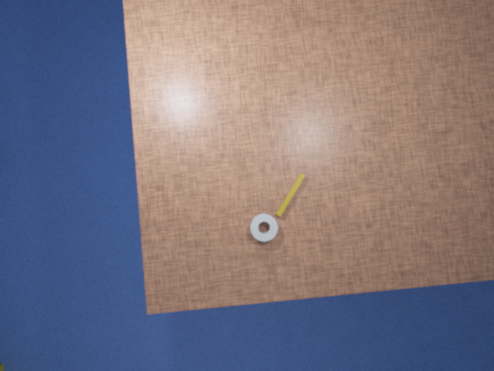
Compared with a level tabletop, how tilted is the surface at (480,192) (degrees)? About 0°.
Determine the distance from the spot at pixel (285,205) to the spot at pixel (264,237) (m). About 0.102 m.
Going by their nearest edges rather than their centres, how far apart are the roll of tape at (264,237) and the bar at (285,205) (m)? About 0.012 m.
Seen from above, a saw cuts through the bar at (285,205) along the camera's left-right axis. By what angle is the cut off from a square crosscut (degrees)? About 29°.
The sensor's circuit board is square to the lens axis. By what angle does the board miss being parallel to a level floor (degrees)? About 3°.
